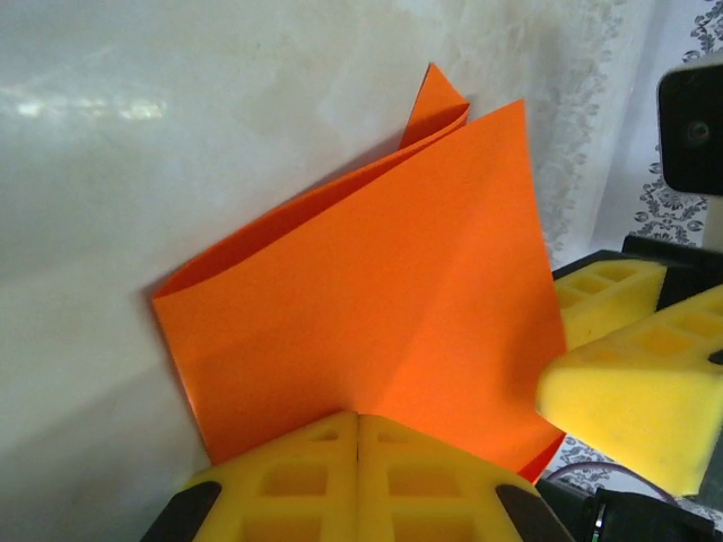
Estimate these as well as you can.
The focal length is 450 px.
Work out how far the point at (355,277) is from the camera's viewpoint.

3.2 inches or so.

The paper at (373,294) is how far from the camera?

3.4 inches from the camera.

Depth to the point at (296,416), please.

The point at (296,416) sits about 3.1 inches away.

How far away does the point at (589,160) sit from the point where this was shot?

About 12.9 inches.

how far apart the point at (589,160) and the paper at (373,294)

Close to 12.2 inches.

